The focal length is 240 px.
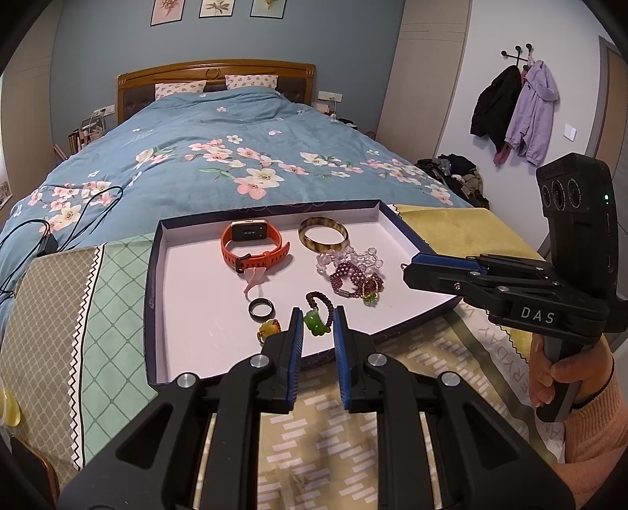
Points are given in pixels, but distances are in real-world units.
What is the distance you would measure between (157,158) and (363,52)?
2.327 metres

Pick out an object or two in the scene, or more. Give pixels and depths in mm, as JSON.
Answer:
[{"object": "green pendant", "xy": [316, 323], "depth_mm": 127}]

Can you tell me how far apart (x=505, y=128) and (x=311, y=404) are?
1739 millimetres

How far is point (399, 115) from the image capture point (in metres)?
2.067

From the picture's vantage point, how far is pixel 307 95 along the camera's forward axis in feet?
6.164

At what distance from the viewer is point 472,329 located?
21.9cm

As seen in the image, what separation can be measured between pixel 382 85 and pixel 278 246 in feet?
8.798

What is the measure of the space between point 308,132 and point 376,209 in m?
0.914

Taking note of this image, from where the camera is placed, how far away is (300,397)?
152 mm

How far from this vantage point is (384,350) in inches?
7.57

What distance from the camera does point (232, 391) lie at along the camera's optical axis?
0.205 ft

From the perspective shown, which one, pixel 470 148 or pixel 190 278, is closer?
pixel 190 278

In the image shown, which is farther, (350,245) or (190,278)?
(350,245)

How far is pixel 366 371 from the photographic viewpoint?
77 millimetres

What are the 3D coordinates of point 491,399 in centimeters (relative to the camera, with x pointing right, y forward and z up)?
(16.7, 15.2, -14.0)

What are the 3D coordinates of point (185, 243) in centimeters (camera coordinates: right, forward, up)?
(-15.0, 24.8, 1.0)

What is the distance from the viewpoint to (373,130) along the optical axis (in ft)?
8.047

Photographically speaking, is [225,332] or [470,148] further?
[470,148]
